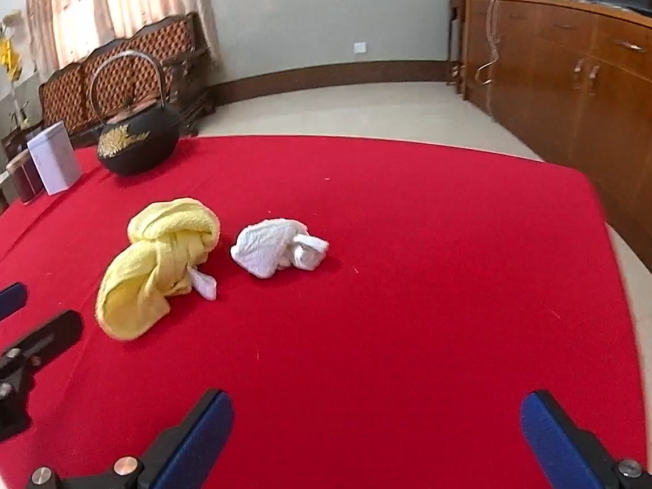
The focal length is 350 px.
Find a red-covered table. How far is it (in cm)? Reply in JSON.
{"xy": [430, 298], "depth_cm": 22.2}
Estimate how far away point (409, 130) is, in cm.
158.7
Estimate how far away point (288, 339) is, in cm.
20.3
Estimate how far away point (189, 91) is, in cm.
173.1
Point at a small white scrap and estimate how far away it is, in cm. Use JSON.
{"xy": [203, 287], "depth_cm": 22.6}
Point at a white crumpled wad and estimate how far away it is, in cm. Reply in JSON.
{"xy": [276, 247], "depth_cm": 22.7}
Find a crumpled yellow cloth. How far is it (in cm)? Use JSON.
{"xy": [160, 264], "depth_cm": 20.6}
